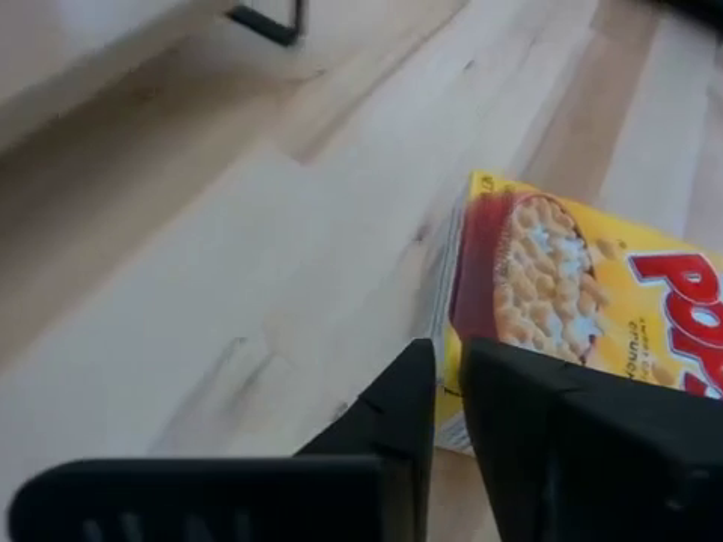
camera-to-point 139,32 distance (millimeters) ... 140
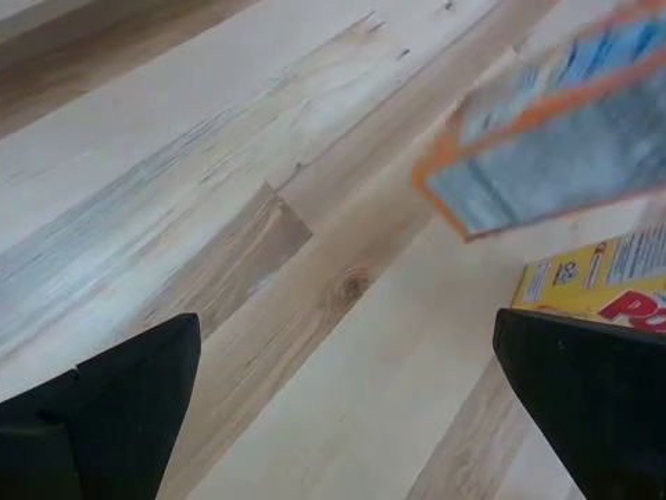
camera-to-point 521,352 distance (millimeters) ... 98
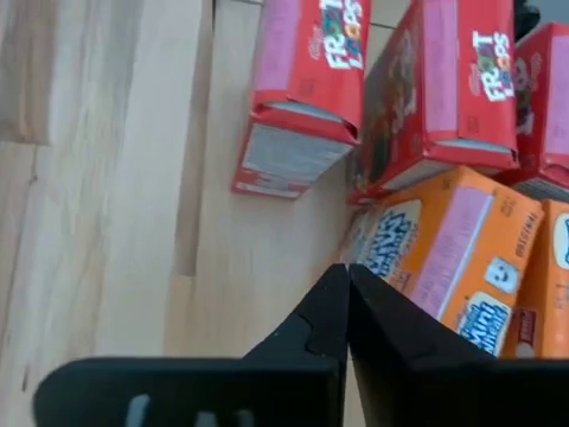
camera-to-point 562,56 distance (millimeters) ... 157
